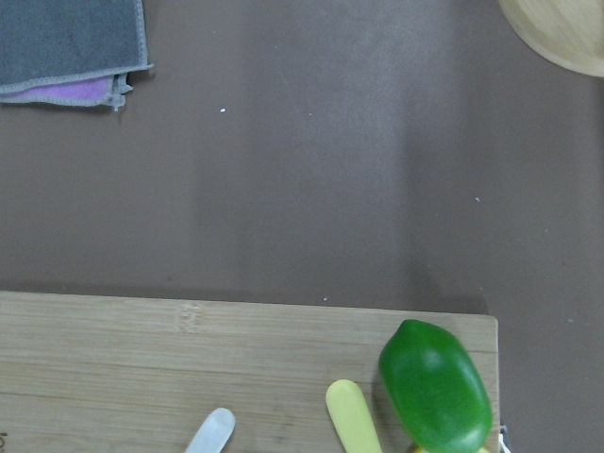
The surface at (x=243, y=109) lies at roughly 12 inches from the camera.
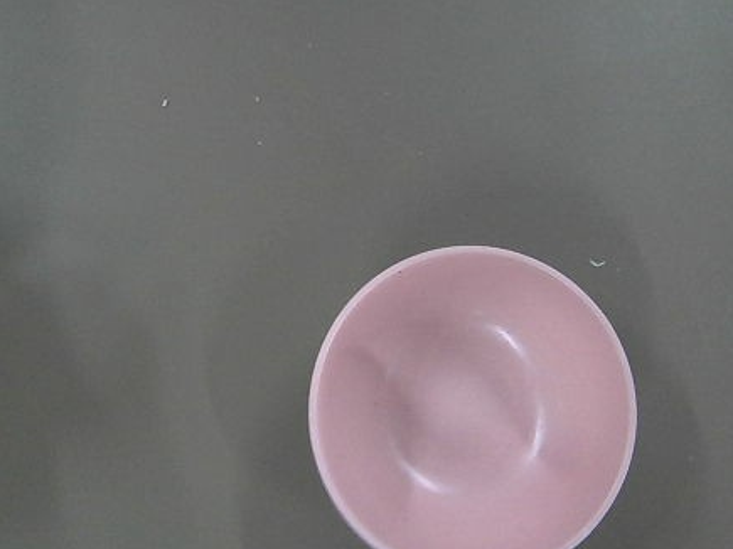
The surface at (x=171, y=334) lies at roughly 14 inches from the camera.
